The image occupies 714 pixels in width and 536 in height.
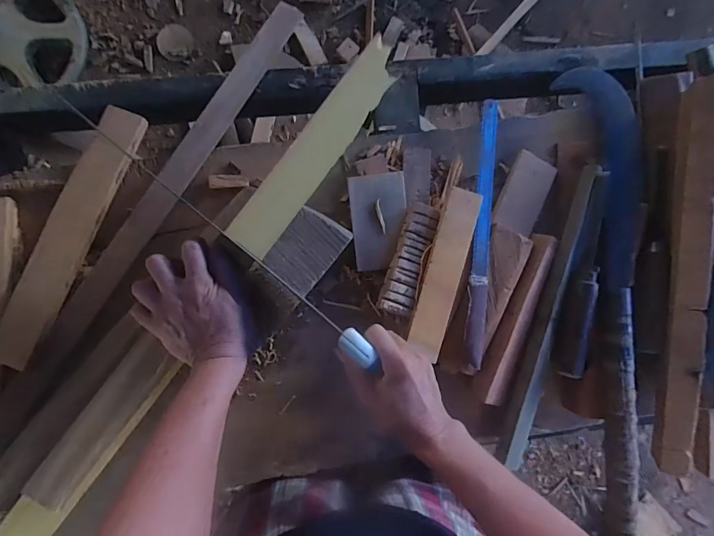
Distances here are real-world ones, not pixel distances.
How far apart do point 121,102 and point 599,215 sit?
600 millimetres

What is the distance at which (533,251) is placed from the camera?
48.9 centimetres

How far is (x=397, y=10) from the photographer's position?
3.928 ft

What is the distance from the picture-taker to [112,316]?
47.0 cm

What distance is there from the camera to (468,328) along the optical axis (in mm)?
475

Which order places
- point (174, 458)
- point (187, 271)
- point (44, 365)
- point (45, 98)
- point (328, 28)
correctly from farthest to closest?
1. point (328, 28)
2. point (45, 98)
3. point (44, 365)
4. point (187, 271)
5. point (174, 458)

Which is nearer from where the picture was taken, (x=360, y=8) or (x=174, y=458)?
(x=174, y=458)

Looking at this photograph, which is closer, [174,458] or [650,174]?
[174,458]

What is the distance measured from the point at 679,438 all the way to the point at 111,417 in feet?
2.050

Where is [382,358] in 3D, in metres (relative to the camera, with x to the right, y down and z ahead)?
(0.024, 0.085, 0.376)

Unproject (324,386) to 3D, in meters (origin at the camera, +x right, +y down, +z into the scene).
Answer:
(-0.041, 0.150, 0.506)

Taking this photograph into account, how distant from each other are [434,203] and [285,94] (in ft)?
0.779

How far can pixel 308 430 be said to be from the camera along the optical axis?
510 millimetres

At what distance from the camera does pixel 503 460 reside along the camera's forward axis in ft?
1.547

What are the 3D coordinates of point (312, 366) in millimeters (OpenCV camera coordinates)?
(-57, 125, 508)

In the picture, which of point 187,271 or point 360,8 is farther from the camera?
point 360,8

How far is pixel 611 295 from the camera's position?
1.529ft

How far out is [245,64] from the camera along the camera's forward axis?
1.653ft

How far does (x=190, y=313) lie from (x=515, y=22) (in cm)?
132.4

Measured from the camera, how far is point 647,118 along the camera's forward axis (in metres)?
0.512

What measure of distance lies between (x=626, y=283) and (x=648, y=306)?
2.56 inches

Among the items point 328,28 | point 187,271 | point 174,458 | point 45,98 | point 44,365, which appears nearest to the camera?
point 174,458

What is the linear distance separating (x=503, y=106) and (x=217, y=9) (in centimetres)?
87.4
